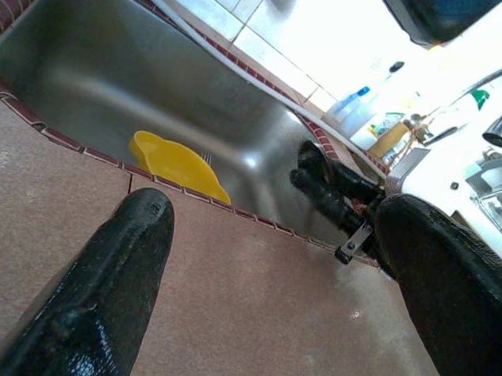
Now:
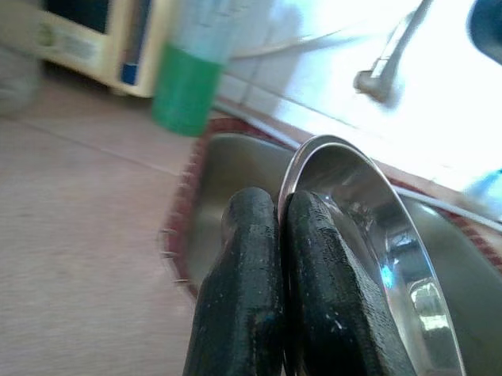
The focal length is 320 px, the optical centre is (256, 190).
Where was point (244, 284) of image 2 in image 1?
on the gripper
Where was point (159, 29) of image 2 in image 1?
out of view
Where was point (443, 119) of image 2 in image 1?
[326, 36]
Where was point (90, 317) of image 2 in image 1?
out of view
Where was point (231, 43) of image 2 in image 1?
out of view
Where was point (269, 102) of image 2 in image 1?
out of view
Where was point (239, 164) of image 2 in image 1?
[108, 23]
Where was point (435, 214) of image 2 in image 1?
[299, 122]
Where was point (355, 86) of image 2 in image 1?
out of view
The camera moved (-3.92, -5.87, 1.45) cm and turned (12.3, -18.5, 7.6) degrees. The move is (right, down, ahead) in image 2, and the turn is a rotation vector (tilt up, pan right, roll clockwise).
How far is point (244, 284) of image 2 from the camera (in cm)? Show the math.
Same point in image 1: it moves with the camera, so can't triangulate
Depth by eye ~ 5.9 cm
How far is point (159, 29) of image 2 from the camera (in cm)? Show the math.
Same point in image 1: out of view, so can't triangulate
Depth by eye ~ 28.4 cm
